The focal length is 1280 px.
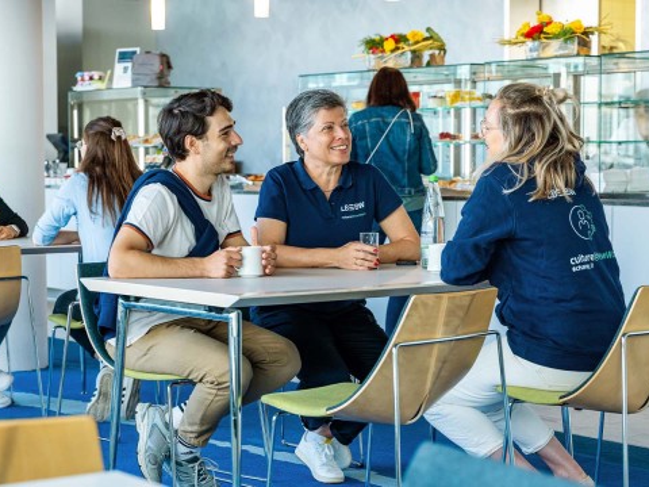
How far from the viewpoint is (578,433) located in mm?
5056

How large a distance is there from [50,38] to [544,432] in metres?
8.98

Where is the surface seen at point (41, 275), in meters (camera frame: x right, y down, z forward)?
(-1.48, 0.17, 6.68)

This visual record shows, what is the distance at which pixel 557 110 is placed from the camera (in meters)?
3.52

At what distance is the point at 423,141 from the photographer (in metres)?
6.53

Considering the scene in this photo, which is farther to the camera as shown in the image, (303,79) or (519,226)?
(303,79)

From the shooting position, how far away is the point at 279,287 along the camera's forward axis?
11.0 feet

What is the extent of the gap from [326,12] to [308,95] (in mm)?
6616

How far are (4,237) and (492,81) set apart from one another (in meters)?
2.89

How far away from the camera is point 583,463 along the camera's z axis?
4.54 meters

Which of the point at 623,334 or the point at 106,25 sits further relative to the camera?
the point at 106,25

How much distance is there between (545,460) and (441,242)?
80 centimetres

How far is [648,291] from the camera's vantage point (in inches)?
128

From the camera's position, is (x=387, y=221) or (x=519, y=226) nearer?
(x=519, y=226)

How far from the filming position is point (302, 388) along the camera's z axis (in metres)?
3.95

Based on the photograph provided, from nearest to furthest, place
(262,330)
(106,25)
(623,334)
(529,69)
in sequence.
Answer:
(623,334) → (262,330) → (529,69) → (106,25)

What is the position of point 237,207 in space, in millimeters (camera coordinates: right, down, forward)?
(-519, -213, 7619)

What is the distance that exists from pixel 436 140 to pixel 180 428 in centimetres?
415

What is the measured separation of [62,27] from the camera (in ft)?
40.2

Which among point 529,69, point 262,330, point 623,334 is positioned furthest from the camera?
point 529,69

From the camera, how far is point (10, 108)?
6578 millimetres

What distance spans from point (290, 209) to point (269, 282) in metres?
0.67

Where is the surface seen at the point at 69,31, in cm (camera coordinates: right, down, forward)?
(-244, -202, 1221)
